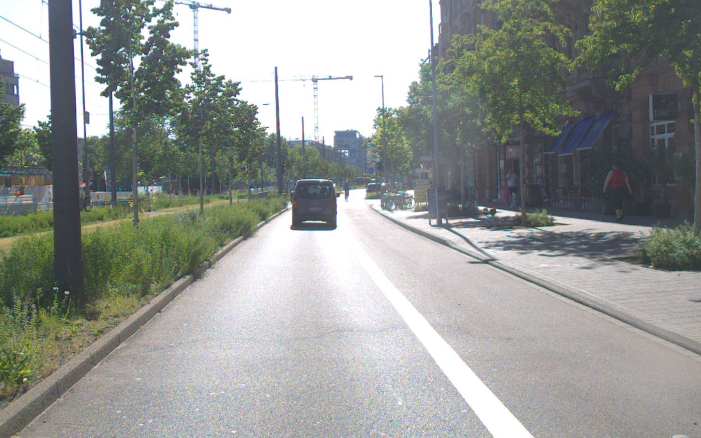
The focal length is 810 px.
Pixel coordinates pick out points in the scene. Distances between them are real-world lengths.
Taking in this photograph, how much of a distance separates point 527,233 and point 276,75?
39515 mm

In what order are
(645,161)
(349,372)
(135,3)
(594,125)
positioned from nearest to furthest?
(349,372) → (135,3) → (645,161) → (594,125)

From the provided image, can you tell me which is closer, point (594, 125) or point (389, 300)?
point (389, 300)

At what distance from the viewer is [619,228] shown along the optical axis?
21.3 meters

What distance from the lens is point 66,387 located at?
600 centimetres

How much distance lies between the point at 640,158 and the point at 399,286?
55.5ft

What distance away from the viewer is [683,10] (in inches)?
516

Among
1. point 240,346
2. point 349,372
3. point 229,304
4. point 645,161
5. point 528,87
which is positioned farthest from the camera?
point 645,161

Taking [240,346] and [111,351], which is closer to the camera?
[111,351]

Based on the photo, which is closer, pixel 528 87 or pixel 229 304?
pixel 229 304

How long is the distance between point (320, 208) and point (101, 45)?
16.6m

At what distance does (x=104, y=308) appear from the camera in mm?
9597

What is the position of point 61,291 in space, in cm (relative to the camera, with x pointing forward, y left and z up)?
(941, 339, -81)

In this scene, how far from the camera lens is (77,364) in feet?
21.5

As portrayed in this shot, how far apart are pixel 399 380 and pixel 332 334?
205cm

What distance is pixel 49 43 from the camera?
10069mm

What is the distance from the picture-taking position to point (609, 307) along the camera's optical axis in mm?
10080

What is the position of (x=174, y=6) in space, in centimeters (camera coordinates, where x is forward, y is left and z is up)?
(1533, 339, 389)

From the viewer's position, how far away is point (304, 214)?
31.2 metres

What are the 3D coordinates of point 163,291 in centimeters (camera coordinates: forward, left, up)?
(1119, 260, -97)

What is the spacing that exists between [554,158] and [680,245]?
2503cm

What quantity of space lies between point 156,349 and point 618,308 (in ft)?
18.5

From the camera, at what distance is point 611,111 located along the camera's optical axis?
1196 inches
